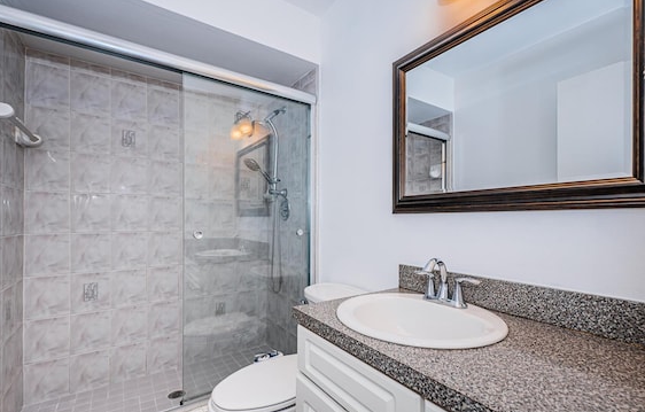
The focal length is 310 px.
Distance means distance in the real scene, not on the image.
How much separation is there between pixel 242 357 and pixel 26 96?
6.57 feet

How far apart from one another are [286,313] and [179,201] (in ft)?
3.74

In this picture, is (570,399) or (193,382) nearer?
(570,399)

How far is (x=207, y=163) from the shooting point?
175cm

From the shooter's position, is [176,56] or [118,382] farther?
[118,382]

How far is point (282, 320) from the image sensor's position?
197 centimetres

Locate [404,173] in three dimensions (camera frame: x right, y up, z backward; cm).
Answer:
(36, 14, -138)

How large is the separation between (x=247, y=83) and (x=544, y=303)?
1.70m

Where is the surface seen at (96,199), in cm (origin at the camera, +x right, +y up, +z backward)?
(-148, 4, -207)

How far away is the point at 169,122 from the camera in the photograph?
2318 millimetres

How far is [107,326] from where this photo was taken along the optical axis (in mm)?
2074

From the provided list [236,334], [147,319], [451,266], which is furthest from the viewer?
[147,319]

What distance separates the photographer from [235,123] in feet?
5.98

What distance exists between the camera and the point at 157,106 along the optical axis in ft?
7.49

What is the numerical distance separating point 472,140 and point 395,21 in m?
0.72

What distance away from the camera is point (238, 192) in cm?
183

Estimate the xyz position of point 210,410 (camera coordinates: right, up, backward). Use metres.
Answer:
(-0.44, -0.80, -1.21)

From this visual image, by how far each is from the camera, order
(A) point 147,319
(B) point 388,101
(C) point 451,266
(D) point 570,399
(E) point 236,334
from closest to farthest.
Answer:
(D) point 570,399 → (C) point 451,266 → (B) point 388,101 → (E) point 236,334 → (A) point 147,319

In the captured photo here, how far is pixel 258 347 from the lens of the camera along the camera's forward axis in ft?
6.28

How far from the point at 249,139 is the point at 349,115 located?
60 centimetres

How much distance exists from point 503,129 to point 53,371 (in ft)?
8.93

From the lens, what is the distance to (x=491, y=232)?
3.50 feet
